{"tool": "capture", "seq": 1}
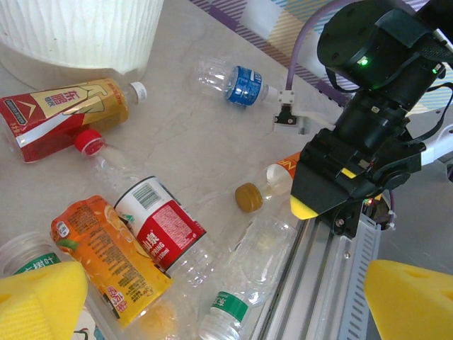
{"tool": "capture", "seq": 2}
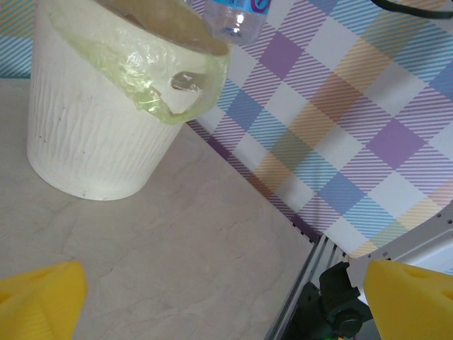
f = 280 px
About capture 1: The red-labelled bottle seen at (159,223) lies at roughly 292 millimetres from the camera.
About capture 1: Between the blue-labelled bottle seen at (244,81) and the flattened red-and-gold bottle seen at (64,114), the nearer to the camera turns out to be the flattened red-and-gold bottle.
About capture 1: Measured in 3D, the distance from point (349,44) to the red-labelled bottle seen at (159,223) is 245 millimetres.
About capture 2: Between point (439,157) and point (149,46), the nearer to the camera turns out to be point (149,46).
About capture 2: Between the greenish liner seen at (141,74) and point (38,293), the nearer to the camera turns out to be point (38,293).
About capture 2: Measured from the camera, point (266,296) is 511 millimetres away.
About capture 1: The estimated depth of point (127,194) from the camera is 300 millimetres.
